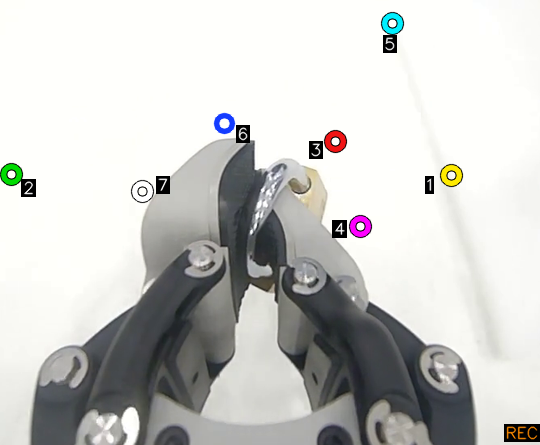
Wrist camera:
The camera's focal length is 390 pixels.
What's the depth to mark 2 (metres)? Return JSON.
{"answer_m": 0.185}

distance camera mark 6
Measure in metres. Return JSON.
{"answer_m": 0.196}

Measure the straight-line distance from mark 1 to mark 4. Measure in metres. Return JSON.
{"answer_m": 0.057}

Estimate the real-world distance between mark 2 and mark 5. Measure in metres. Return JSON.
{"answer_m": 0.220}

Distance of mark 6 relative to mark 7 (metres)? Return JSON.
{"answer_m": 0.053}

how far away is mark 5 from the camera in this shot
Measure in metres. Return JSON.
{"answer_m": 0.210}

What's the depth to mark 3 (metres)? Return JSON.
{"answer_m": 0.199}

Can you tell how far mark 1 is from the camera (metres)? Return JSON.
{"answer_m": 0.200}

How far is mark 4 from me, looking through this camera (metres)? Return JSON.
{"answer_m": 0.194}

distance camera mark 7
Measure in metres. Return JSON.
{"answer_m": 0.189}

